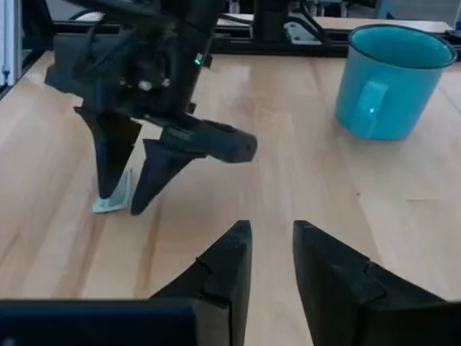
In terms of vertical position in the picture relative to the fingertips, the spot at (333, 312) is further down.
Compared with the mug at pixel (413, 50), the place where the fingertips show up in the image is lower.
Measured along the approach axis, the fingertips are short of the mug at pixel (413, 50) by 302 millimetres.
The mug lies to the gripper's right.
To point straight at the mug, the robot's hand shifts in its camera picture up.
